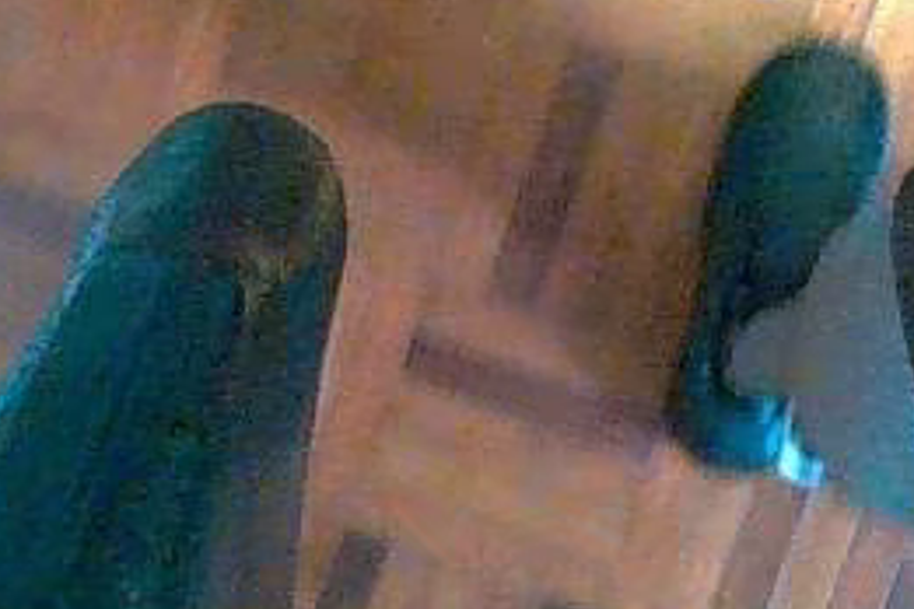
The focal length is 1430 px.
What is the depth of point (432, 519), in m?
0.65
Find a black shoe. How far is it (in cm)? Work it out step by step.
Pixel: (803, 148)
Edges: (734, 471), (825, 43)
Size in pixels = √((825 − 734)² + (471 − 43)²) = 438 px
Real size ≈ 19.0 cm
Depth = focal length × real size / size in pixels = 1430 × 19.0 / 438 = 62.0 cm
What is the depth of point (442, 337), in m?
0.65
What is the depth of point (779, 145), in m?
0.60
